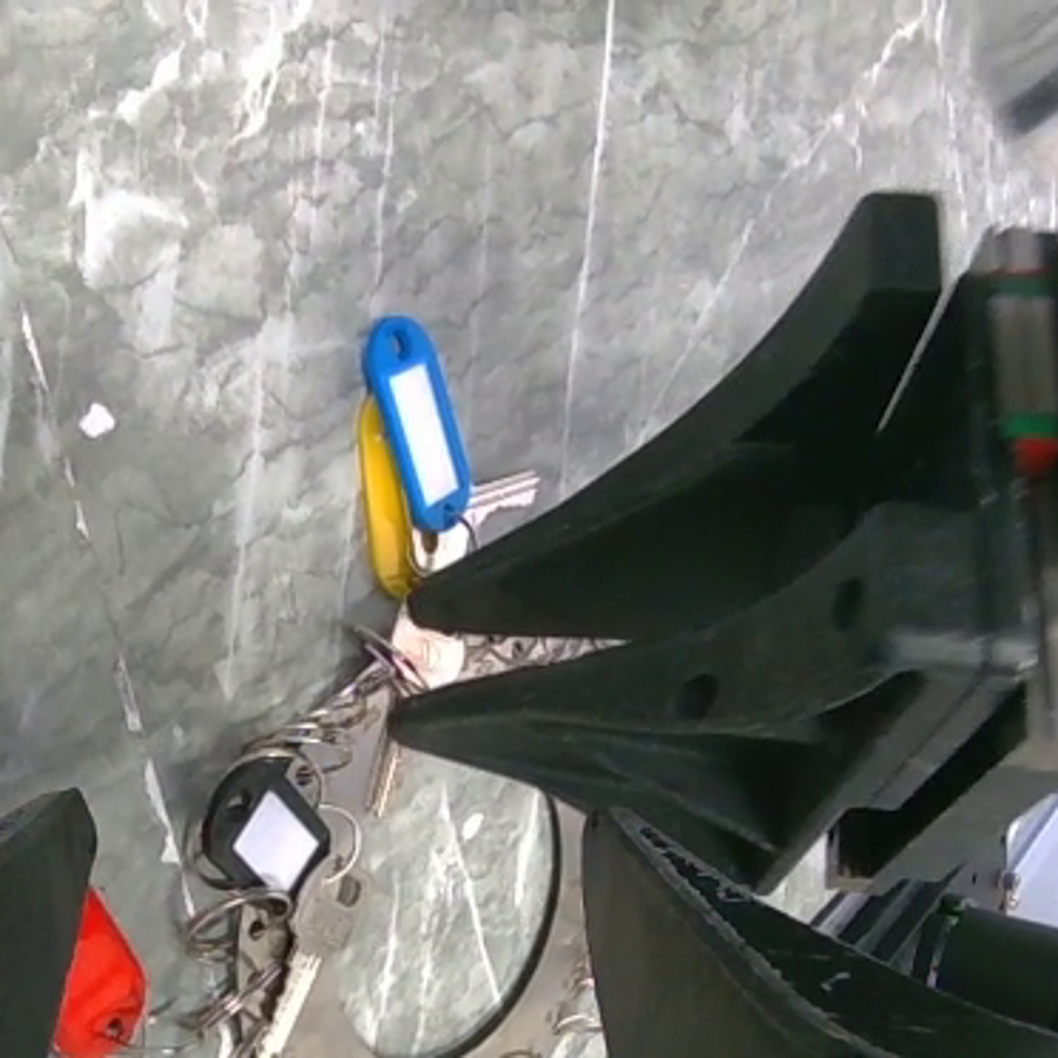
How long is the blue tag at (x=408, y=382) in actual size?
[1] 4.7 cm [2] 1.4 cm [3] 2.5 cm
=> 1
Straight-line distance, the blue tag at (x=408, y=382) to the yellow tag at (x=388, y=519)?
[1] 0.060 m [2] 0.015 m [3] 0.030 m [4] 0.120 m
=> 3
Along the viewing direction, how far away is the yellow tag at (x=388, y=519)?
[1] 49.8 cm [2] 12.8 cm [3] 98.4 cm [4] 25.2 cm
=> 4
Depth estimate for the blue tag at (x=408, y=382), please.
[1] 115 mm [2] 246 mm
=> 2
